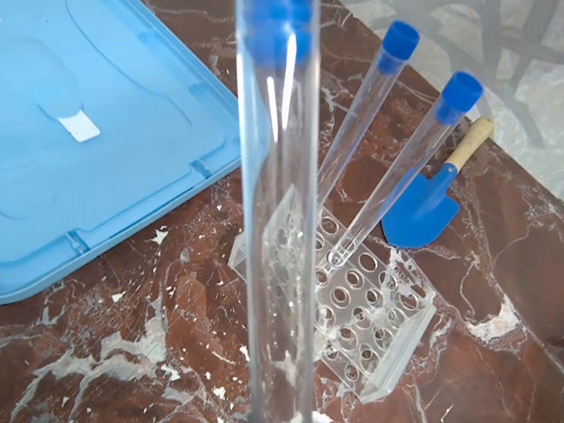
Q1. For this image, determine the depth of point [104, 274]. (in mm)
A1. 242

Q2. Between point [24, 139] and point [116, 316], how far is it? (in mm)
A2. 145

Q3. Give me the range from the camera to point [116, 316]. (in mm)
A3. 230

Q4. What distance separates point [365, 32] from the camera? (in mm)
A4. 517

Q5. Of point [148, 115] and point [24, 139], which has the smaller depth?
A5. point [24, 139]

